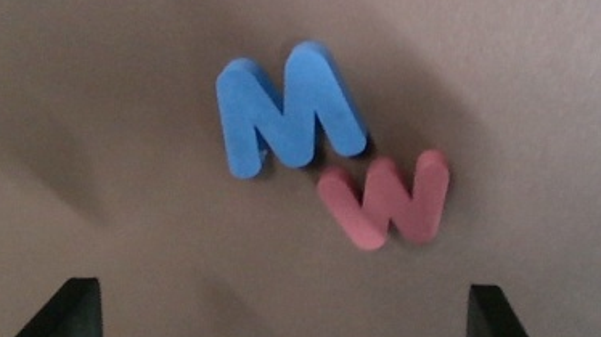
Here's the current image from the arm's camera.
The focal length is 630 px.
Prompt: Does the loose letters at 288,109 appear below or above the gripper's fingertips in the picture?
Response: Above.

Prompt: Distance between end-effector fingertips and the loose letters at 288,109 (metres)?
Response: 0.054 m.

